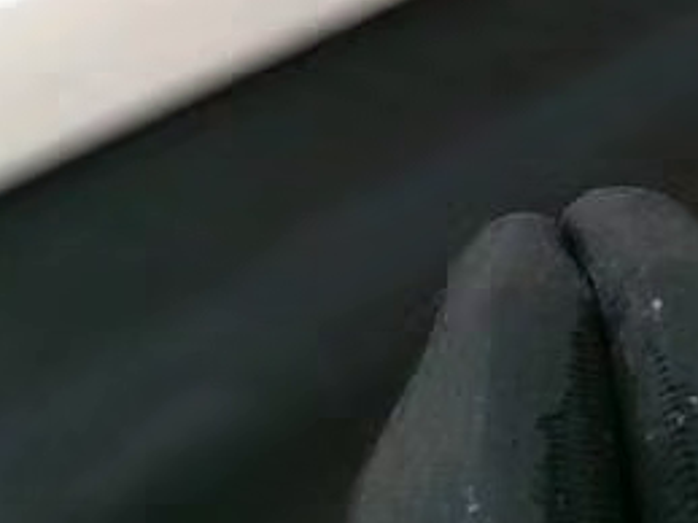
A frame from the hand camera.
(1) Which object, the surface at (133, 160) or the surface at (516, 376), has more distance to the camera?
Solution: the surface at (133, 160)
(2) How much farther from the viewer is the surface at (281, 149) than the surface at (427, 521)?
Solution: ~0.123 meters
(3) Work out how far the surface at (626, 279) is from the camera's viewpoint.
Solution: ~0.080 meters
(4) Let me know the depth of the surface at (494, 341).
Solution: ~0.075 meters
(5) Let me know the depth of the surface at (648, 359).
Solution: ~0.072 meters
